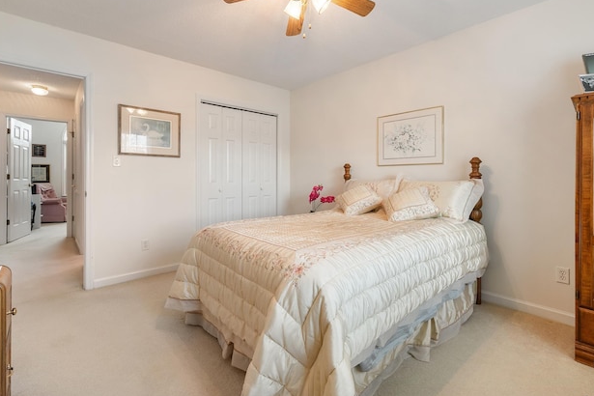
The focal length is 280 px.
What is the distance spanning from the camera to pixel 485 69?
97.0 inches

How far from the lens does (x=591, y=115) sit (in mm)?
1588

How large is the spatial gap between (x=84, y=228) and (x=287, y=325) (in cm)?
269

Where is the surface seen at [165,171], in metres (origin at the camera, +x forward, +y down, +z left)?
(3.24, -0.30, 1.51)

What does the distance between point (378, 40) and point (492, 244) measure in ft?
7.14

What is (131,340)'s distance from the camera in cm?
186

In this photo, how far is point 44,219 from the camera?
6.86 m

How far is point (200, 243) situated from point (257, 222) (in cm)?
44

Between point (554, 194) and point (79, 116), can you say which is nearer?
point (554, 194)

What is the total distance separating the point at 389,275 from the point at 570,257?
5.80 ft

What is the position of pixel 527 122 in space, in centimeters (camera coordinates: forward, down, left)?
(227, -61, -185)

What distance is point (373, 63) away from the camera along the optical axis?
326 centimetres

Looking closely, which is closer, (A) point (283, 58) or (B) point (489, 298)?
(B) point (489, 298)

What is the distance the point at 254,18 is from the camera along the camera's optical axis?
239cm

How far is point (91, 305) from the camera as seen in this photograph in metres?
2.38

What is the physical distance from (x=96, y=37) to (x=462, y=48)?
3.48 meters

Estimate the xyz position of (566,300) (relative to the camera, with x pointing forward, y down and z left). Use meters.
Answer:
(2.13, 0.77, -2.02)

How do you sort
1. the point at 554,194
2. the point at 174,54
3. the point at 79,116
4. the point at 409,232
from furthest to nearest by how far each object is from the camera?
the point at 79,116 → the point at 174,54 → the point at 554,194 → the point at 409,232

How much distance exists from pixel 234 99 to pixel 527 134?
3.17 metres

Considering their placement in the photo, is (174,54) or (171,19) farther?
(174,54)

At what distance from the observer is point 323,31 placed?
260 centimetres

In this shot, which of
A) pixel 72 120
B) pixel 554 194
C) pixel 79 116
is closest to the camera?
pixel 554 194

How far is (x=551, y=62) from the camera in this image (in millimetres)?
2151
